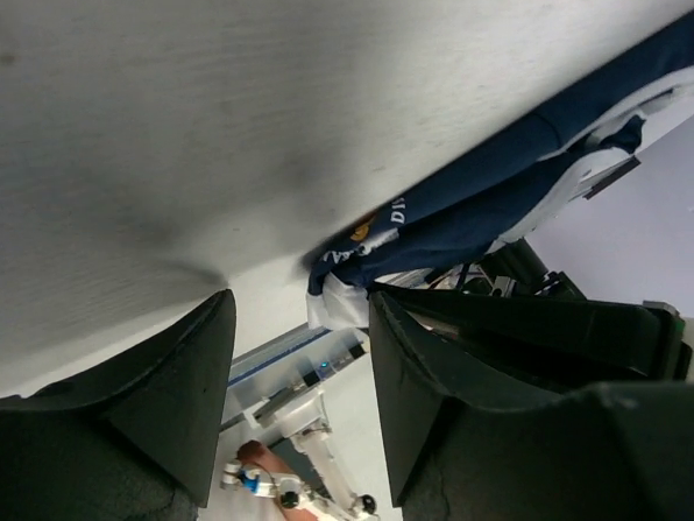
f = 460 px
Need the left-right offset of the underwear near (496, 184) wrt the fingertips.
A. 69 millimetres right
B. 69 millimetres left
A
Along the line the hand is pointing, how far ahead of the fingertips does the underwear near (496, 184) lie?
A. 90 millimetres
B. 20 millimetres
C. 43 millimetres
C
